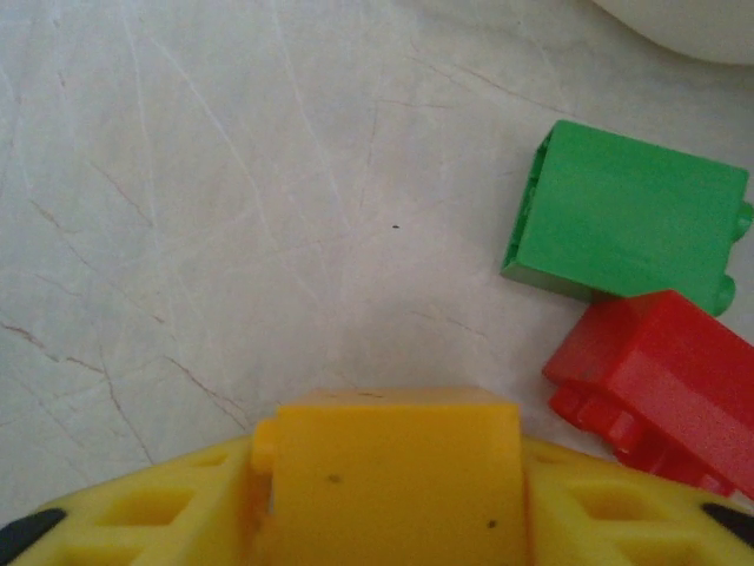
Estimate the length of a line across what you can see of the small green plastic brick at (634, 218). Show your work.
Real size ≈ 3.1 cm
Endpoints: (614, 294), (654, 145)
Size in pixels = √((654 - 614)² + (294 - 145)²) = 154 px
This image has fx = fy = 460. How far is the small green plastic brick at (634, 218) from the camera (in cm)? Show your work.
Depth = focal length × real size / size in pixels = 460 × 3.1 / 154 = 9.3 cm
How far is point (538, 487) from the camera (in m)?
0.069
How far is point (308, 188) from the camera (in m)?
0.110
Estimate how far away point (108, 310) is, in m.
0.109
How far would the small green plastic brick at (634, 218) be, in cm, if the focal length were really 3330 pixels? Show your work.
Depth = focal length × real size / size in pixels = 3330 × 3.1 / 154 = 67.0 cm
